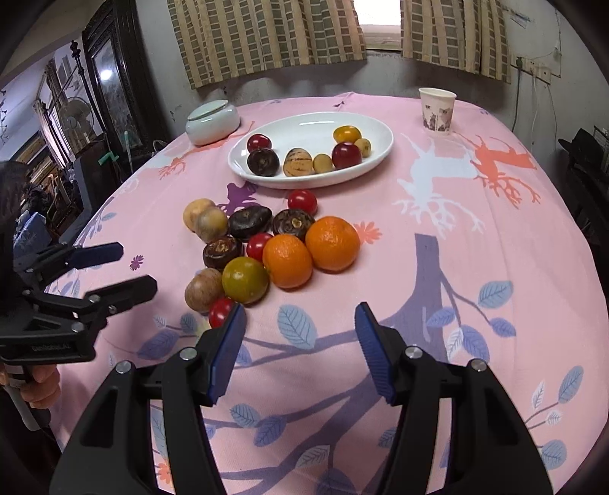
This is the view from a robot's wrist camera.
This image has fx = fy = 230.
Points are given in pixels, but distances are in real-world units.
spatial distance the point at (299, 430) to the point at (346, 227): 16.1 cm.
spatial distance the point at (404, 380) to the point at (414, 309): 11.4 cm.
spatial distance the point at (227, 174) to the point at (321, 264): 24.5 cm.
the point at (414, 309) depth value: 16.7 cm.
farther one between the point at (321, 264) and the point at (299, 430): The point at (321, 264).
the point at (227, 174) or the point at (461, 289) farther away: The point at (227, 174).
